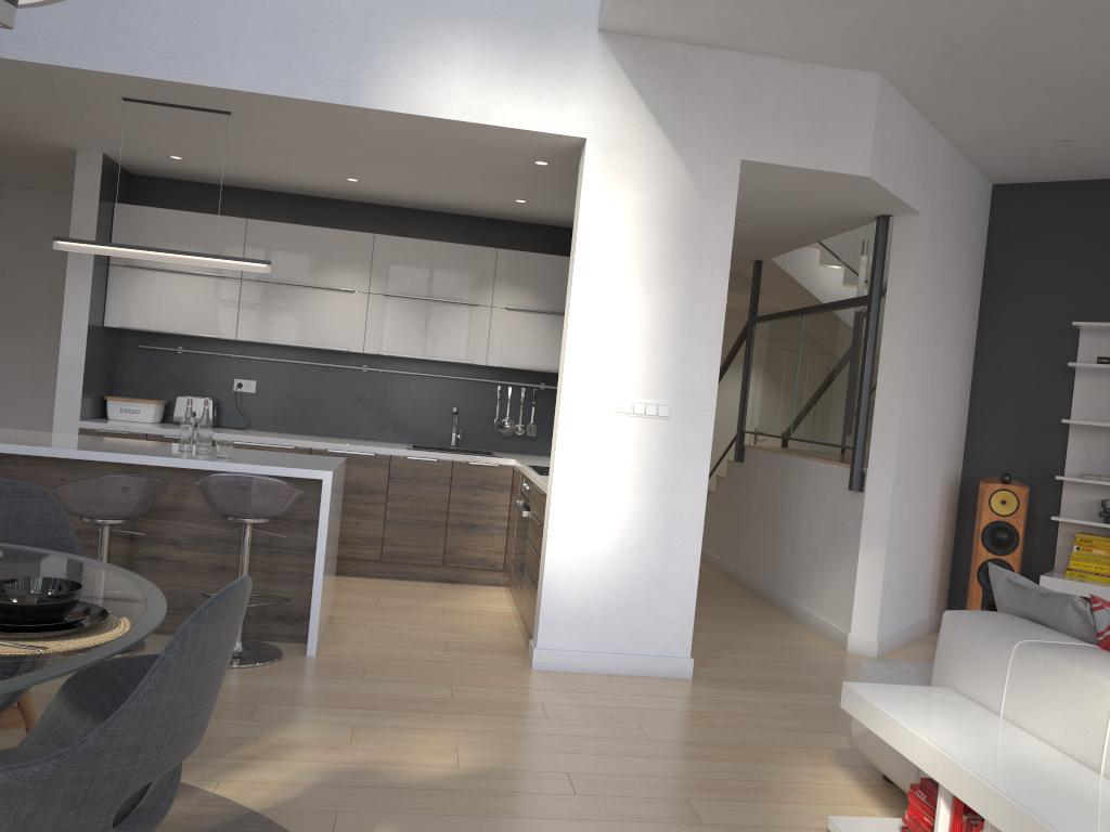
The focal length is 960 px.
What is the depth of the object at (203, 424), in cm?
453.3
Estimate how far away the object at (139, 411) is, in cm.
639.3
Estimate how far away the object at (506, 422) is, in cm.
684.5
